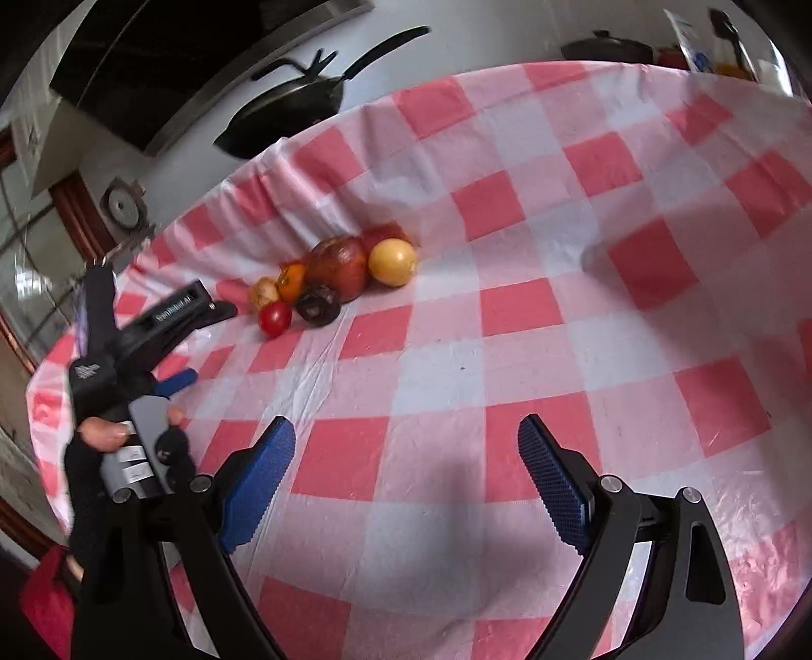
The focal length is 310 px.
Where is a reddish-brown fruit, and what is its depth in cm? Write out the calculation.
Pixel: (336, 262)
Endpoints: (306, 269), (367, 269)
Size in pixels = 367 - 306 = 61 px
Physical size ~ 5.7 cm
Depth = focal length * physical size / size in pixels = 310 * 5.7 / 61 = 29.0 cm
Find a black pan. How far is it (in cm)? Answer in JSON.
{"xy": [297, 104], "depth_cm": 41.6}
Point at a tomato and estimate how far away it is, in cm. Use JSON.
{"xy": [274, 317], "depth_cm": 29.6}
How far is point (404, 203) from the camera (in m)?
0.27
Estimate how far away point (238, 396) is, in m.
0.26
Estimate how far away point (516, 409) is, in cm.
15.6
